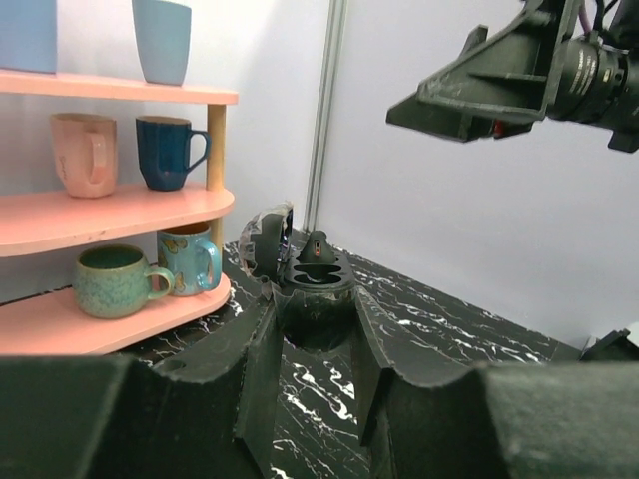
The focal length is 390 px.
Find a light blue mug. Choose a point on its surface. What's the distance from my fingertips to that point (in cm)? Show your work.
Where the fingertips would meet: pixel (315, 293), depth ≈ 14.9 cm
Light blue mug: pixel (163, 22), depth ≈ 52.4 cm
Forward = object depth − fingertip depth = 52.4 − 14.9 = 37.5 cm
Right of the fingertips ≈ -21.3 cm
Down from the fingertips ≈ -32.0 cm
Total distance = √(forward² + right² + down²) = √(37.5² + (-21.3)² + (-32.0)²) = 53.7 cm
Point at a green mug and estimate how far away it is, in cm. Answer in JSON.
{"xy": [112, 279], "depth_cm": 54.0}
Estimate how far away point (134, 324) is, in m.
0.57
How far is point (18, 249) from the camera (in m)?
0.41
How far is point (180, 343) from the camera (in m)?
0.59
